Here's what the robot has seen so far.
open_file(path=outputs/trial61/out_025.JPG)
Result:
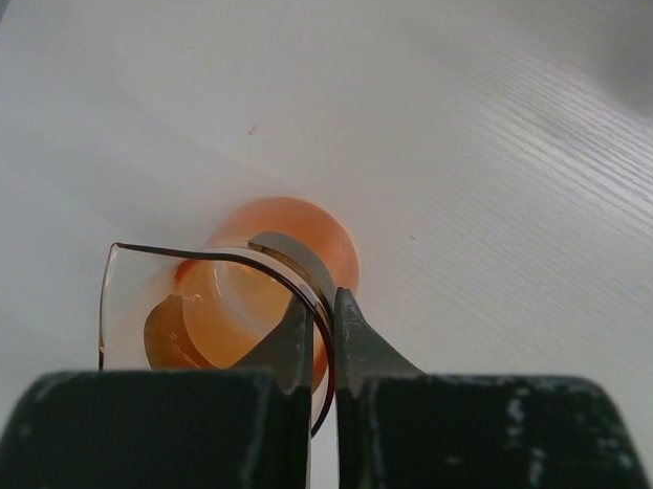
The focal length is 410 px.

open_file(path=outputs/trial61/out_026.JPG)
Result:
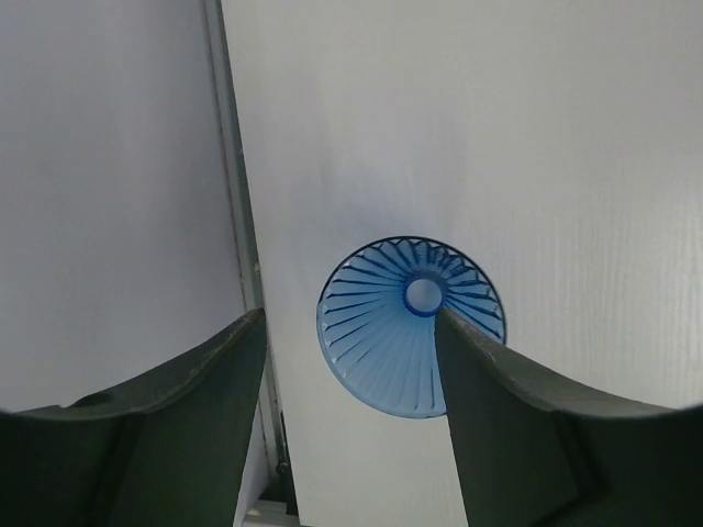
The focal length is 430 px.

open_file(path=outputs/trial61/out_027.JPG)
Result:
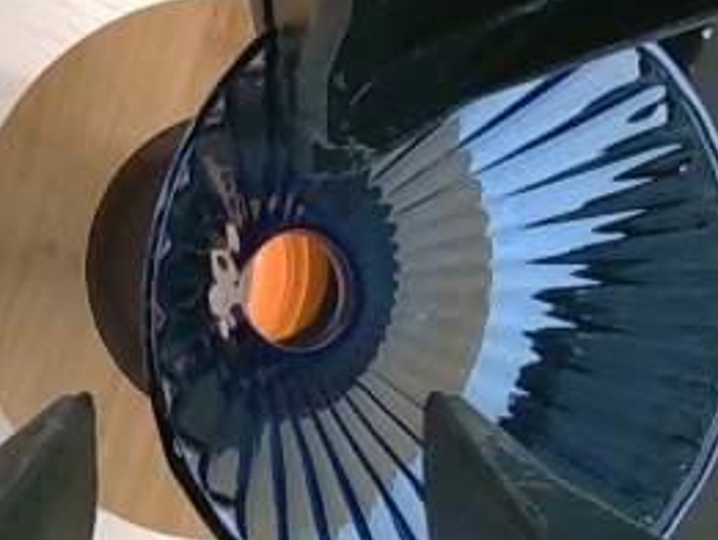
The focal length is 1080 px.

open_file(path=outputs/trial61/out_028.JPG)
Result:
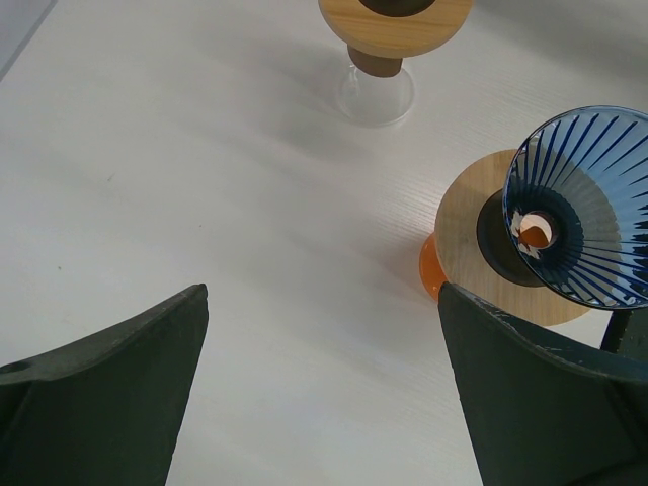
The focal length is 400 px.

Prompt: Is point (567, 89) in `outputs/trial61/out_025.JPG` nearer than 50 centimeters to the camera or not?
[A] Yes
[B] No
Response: A

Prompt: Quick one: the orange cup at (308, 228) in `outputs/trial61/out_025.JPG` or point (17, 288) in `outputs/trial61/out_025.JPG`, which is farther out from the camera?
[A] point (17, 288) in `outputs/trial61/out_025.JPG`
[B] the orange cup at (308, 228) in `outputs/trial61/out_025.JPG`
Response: A

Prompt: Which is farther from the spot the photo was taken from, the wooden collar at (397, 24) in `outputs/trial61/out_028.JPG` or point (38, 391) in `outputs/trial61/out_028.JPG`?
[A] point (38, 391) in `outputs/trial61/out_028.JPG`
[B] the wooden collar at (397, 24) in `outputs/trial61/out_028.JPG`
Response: B

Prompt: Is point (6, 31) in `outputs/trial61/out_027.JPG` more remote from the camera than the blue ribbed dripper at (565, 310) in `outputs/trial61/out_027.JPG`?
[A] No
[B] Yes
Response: B

